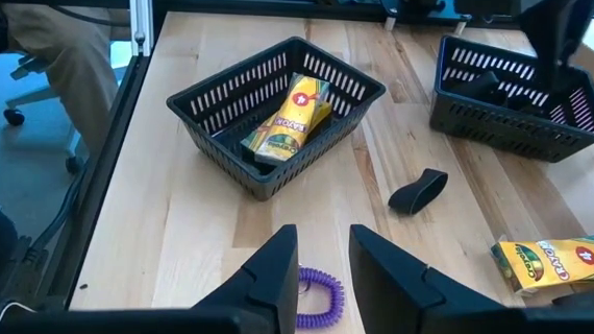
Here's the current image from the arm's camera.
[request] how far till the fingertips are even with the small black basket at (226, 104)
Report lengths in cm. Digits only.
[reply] 21.5
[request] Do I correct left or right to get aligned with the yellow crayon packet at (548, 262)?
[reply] right
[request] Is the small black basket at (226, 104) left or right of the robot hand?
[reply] left
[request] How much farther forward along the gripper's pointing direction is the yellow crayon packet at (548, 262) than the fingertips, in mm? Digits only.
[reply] 113
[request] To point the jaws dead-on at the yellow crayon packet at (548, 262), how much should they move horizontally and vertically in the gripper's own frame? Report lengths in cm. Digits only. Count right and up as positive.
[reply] [17.3, -8.9]
